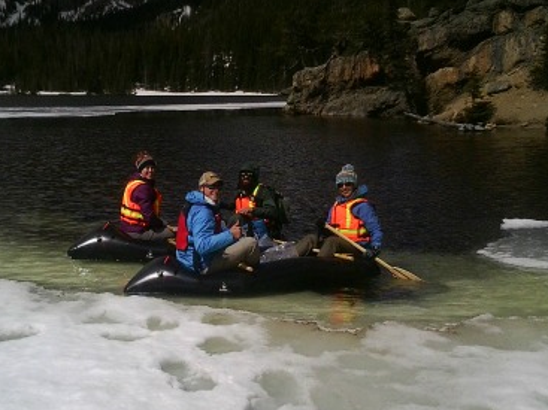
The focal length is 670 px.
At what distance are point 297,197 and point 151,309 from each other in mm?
13877

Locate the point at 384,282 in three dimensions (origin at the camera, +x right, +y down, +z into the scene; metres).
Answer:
(2.23, 1.58, 13.85)

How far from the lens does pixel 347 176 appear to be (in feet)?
44.4

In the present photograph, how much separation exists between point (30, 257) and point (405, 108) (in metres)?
57.0

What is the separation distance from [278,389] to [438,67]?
2490 inches

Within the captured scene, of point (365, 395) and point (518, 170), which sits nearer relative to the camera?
point (365, 395)

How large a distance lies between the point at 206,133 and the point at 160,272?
37.7 metres

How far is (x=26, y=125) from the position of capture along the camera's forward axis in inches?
2121

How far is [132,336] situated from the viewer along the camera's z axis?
9.26 meters

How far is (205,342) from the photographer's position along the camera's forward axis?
30.2ft

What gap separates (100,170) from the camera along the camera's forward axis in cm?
2999

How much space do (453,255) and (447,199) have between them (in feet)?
25.9

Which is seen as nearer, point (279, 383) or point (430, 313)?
point (279, 383)

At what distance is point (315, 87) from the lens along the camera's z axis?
76.5 metres

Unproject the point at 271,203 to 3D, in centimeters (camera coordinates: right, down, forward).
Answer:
(-7, -3, 1454)

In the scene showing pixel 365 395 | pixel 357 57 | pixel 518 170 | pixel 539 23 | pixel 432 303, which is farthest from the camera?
pixel 357 57

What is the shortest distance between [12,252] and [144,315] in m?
6.56

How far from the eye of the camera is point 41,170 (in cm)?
2949

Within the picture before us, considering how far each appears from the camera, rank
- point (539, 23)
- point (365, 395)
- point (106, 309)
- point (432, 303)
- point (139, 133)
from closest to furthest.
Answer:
point (365, 395) < point (106, 309) < point (432, 303) < point (139, 133) < point (539, 23)

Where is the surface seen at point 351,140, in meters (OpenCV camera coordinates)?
(4.99, -4.16, 43.84)

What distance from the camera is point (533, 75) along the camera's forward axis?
54.6 metres

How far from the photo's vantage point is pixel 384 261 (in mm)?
15046
